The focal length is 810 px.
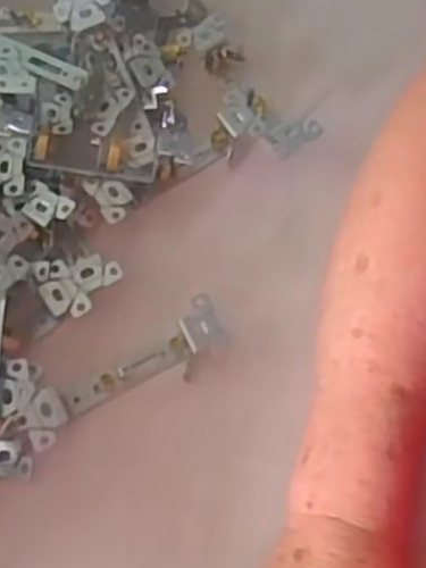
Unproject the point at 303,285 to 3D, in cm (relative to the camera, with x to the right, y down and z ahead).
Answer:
(5.1, 0.0, 45.4)

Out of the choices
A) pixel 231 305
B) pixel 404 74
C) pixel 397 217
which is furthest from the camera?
pixel 404 74

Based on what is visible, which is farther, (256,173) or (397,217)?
(256,173)

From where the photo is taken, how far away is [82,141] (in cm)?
45.2

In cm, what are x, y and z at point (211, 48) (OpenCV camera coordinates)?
(-0.1, -14.3, 47.9)

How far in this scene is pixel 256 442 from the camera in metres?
0.428

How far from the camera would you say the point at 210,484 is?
0.423 m

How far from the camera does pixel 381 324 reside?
15.32 inches

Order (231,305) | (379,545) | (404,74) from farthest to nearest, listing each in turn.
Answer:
(404,74), (231,305), (379,545)

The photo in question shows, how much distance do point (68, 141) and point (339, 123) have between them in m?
0.163

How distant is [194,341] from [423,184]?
5.55 inches

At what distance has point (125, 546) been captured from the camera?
1.360ft

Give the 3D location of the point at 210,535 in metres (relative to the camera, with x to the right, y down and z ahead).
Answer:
(0.000, 0.119, 0.417)

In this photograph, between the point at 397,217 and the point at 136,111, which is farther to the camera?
the point at 136,111

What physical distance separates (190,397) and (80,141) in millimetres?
152

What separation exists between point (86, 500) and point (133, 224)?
144 millimetres

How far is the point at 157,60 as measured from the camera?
0.472 m

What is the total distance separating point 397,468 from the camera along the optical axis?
371mm

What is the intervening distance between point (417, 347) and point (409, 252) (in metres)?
0.045

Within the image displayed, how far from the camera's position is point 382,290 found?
39.2cm

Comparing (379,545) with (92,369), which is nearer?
(379,545)

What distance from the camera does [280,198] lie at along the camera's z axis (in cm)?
46.9

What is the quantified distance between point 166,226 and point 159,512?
149 mm
